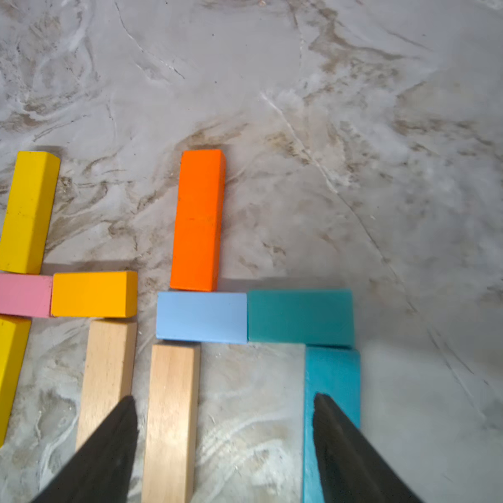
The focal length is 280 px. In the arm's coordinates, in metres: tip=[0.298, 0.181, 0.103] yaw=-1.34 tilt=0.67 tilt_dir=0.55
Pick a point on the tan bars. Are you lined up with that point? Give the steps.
Tan bars: pixel (173, 392)
Where the gripper would land if lowered vertically: (262, 359)
Gap right in the picture ≈ -0.054 m
Gap up in the picture ≈ -0.018 m
Picture right, in the arm's axes = (cos(yaw), sin(yaw)) = (cos(-1.34), sin(-1.34)) = (0.229, -0.973)
Picture up, in the arm's axes = (-sin(yaw), cos(yaw)) = (0.973, 0.229)
Move = gap right × picture right + gap up × picture up = -0.054 × (0.229, -0.973) + (-0.018) × (0.973, 0.229) = (-0.030, 0.048) m
New position = tip + move = (0.298, 0.181) + (-0.030, 0.048) = (0.268, 0.229) m
Length of the move = √((-0.030)² + 0.048²) = 0.057 m
Lined up (within 0.02 m)? 0.057 ≥ 0.02, so no
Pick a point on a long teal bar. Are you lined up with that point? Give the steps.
Long teal bar: pixel (330, 374)
Where the gripper would land if lowered vertically: (262, 359)
Gap right in the picture ≈ 0.039 m
Gap up in the picture ≈ -0.004 m
Picture right, in the arm's axes = (cos(yaw), sin(yaw)) = (cos(-1.34), sin(-1.34)) = (0.229, -0.973)
Picture up, in the arm's axes = (-sin(yaw), cos(yaw)) = (0.973, 0.229)
Move = gap right × picture right + gap up × picture up = 0.039 × (0.229, -0.973) + (-0.004) × (0.973, 0.229) = (0.005, -0.039) m
New position = tip + move = (0.298, 0.181) + (0.005, -0.039) = (0.303, 0.142) m
Length of the move = √(0.005² + (-0.039)²) = 0.039 m
Lined up (within 0.02 m)? 0.039 ≥ 0.02, so no
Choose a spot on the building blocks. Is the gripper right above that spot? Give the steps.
Building blocks: pixel (198, 217)
Where the gripper would land if lowered vertically: (262, 359)
Gap right in the picture ≈ -0.039 m
Gap up in the picture ≈ 0.084 m
Picture right, in the arm's axes = (cos(yaw), sin(yaw)) = (cos(-1.34), sin(-1.34)) = (0.229, -0.973)
Picture up, in the arm's axes = (-sin(yaw), cos(yaw)) = (0.973, 0.229)
Move = gap right × picture right + gap up × picture up = -0.039 × (0.229, -0.973) + 0.084 × (0.973, 0.229) = (0.073, 0.057) m
New position = tip + move = (0.298, 0.181) + (0.073, 0.057) = (0.371, 0.238) m
Length of the move = √(0.073² + 0.057²) = 0.093 m
Lined up (within 0.02 m)? 0.093 ≥ 0.02, so no
